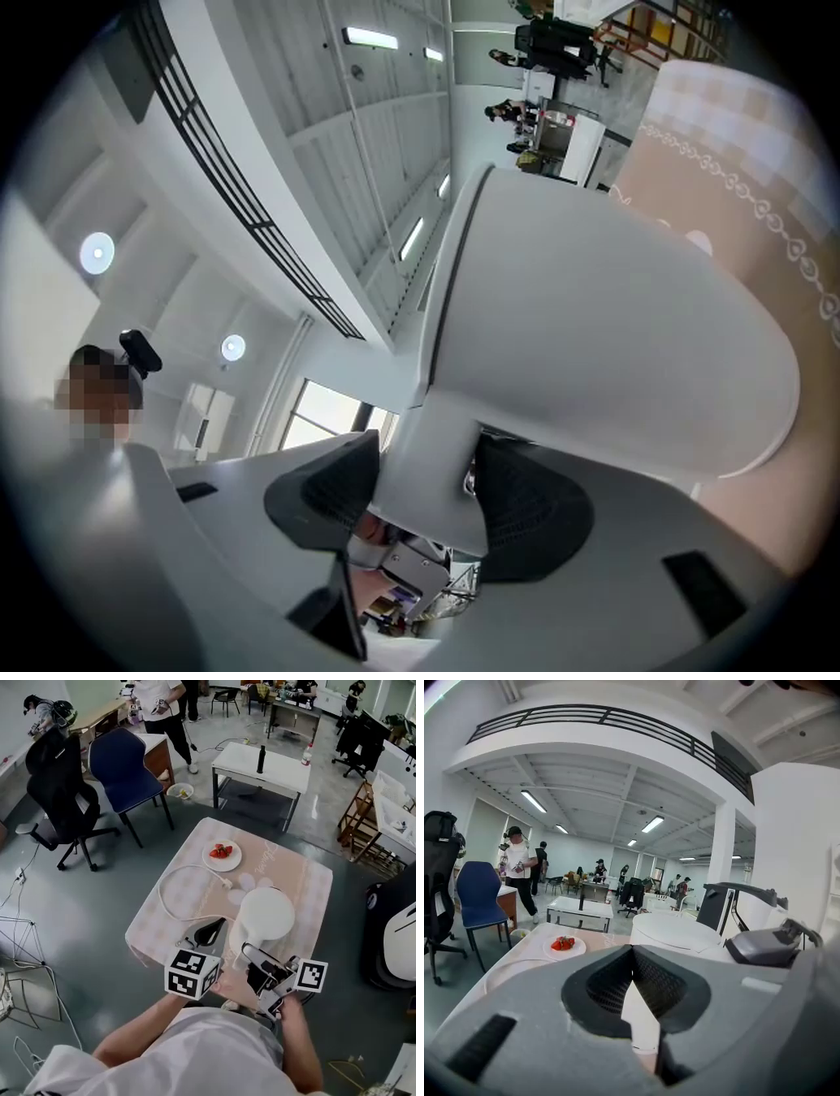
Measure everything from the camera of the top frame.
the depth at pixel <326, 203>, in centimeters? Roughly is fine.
I'd estimate 183 cm.
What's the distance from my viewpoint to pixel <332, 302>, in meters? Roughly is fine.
Looks like 3.11 m.
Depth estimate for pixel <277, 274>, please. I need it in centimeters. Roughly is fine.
Roughly 271 cm from the viewpoint.
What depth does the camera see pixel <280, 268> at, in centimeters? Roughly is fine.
I'd estimate 247 cm.
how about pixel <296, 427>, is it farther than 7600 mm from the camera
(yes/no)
no
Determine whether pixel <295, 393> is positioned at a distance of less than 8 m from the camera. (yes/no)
yes
